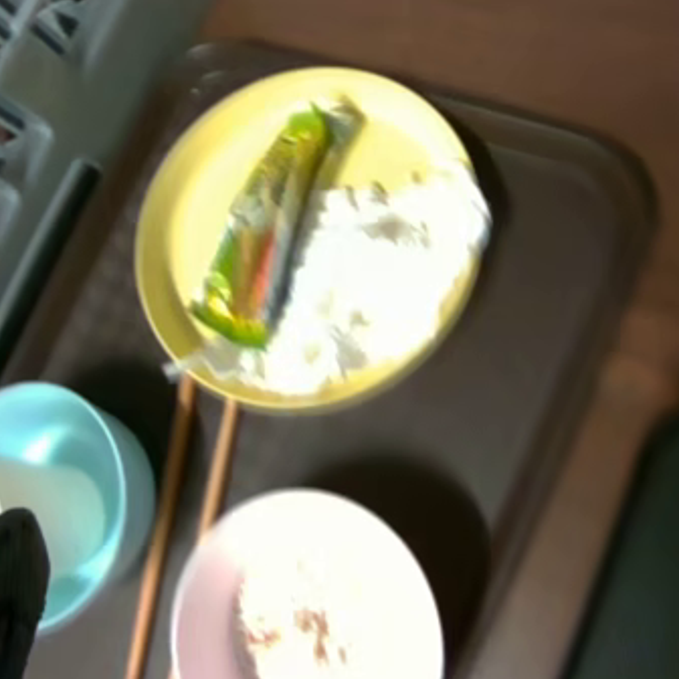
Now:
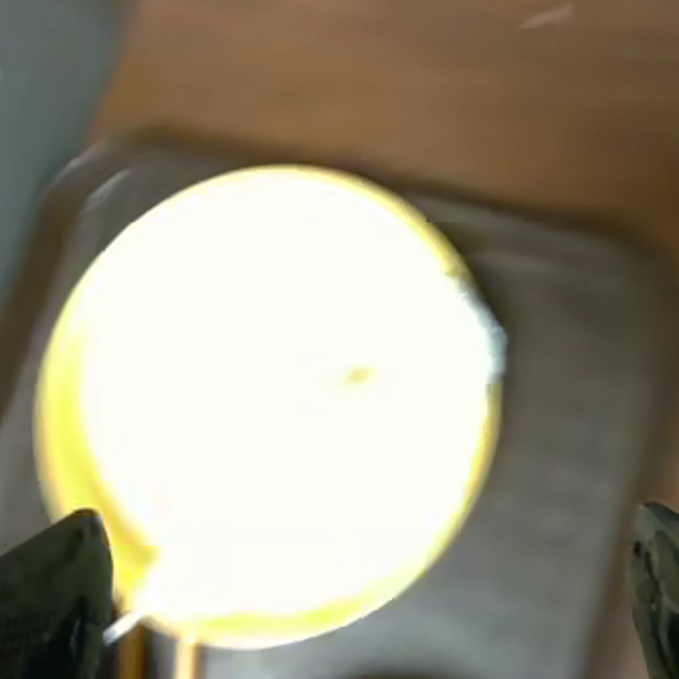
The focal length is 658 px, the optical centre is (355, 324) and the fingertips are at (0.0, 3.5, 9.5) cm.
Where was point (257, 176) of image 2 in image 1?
[323, 70]
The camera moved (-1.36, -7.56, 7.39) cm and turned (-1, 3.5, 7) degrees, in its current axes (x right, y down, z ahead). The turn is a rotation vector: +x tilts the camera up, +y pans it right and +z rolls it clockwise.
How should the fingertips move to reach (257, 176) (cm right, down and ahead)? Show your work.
Match in image 1: (323, 70)
Lens distortion: small
With the camera's turn undone = (323, 70) rotated by (1, -3.5, -7) degrees = (250, 63)
Shift in y = 63 − 176 = -113 px
Pixels from centre = 63 − 324 = -261 px
Depth = (focal length × move down − pixels from centre × move ahead) ÷ shift = (658 × (-7.56) − (-261) × 7.39) ÷ (-113) = (-4974.48 − (-1928.79)) ÷ (-113) = -3045.69 ÷ (-113) = 27.0 cm
Right of the camera = (x − centre x) × depth ÷ focal length = (257 − 355) × 27.0 ÷ 658 = -4.0 cm
Down from the camera = (y − centre y) × depth ÷ focal length = (176 − 324) × 27.0 ÷ 658 = -6.1 cm
From the fingertips = (right, down, depth) − fingertips = (-4.0, -6.1, 27.0) − (0.0, 3.5, 9.5) = (-4.0, -9.6, 17.5) cm
Is that point where the fingertips would close? no
